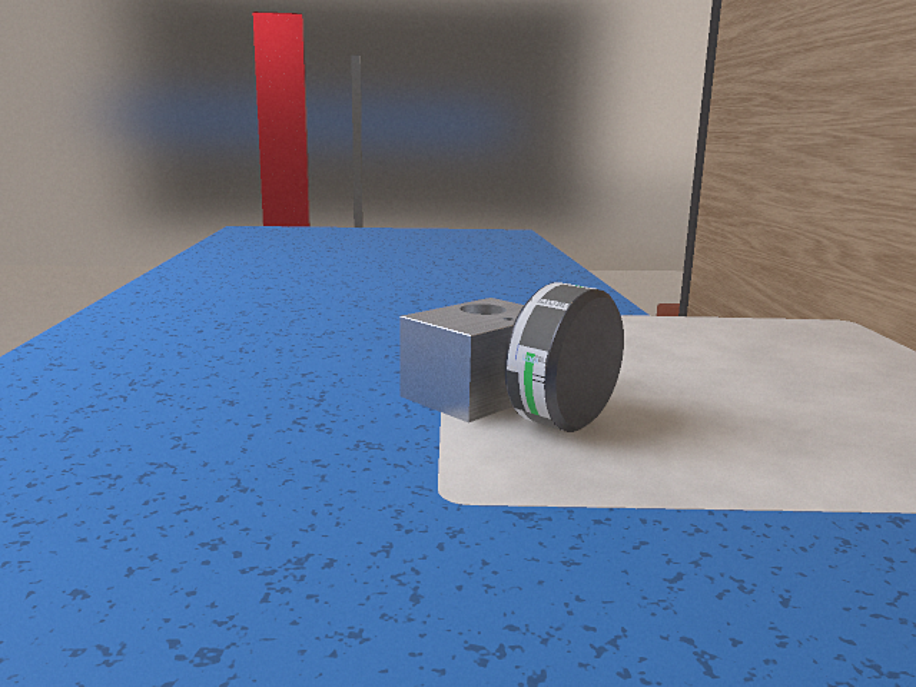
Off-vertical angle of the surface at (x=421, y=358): 0 degrees
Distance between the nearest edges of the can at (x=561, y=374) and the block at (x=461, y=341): 18 mm
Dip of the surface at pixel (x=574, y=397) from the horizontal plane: 90 degrees
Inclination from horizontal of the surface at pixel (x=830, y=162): 90 degrees
